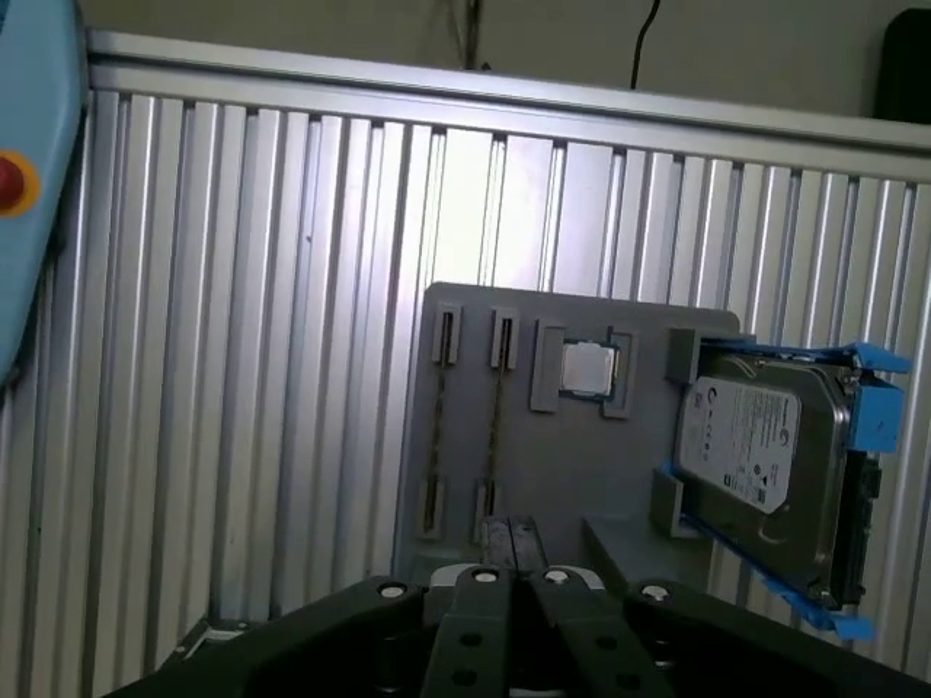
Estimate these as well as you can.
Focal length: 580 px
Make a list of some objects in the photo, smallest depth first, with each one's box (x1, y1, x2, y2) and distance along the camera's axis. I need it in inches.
hard disk drive: [676, 345, 887, 609]; 10.7 in
CPU processor chip: [560, 342, 618, 398]; 14.3 in
gray plastic tray: [394, 284, 739, 582]; 14.7 in

